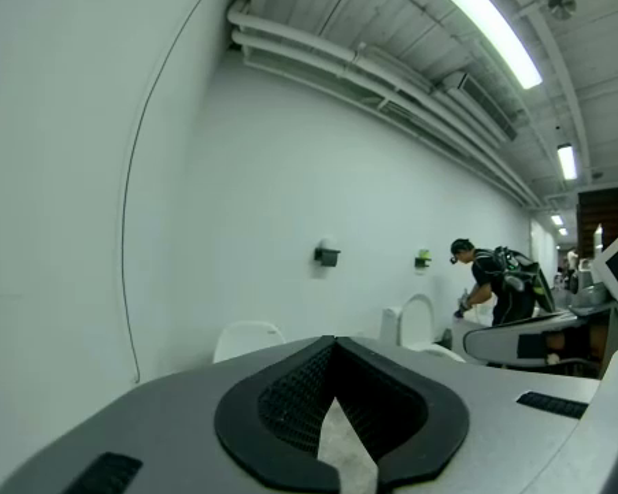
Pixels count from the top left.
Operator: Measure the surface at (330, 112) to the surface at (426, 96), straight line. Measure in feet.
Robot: 3.0
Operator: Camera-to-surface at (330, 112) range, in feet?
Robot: 5.4
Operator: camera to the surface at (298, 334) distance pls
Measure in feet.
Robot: 5.2
